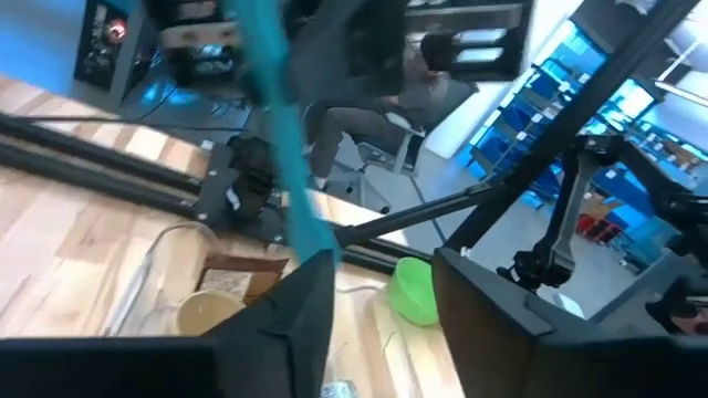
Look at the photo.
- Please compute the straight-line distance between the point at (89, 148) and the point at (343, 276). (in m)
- 0.393 meters
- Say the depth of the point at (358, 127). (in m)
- 2.125 meters
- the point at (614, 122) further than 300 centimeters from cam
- Yes
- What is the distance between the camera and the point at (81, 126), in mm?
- 505 millimeters
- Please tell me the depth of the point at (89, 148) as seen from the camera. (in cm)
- 46.4 centimeters
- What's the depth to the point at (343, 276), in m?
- 0.566 meters
